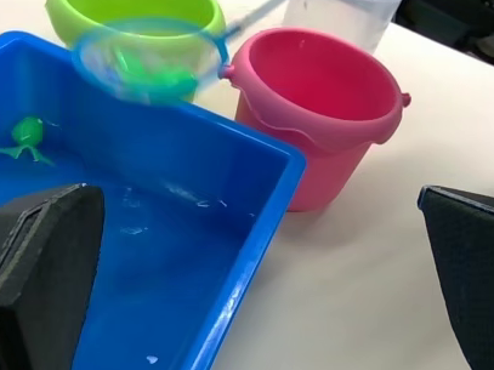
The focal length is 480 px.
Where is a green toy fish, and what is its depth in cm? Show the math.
Location: (29, 136)
Endpoints: (22, 153), (28, 116)
Size in the image = sqrt((28 - 22)^2 + (153 - 116)^2) = 37 px
Actual size: about 2.4 cm
Depth = focal length * actual size / size in the image = 480 * 2.4 / 37 = 31.1 cm
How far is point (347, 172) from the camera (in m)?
0.32
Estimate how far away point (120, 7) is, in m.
0.36
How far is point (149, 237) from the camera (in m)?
0.30
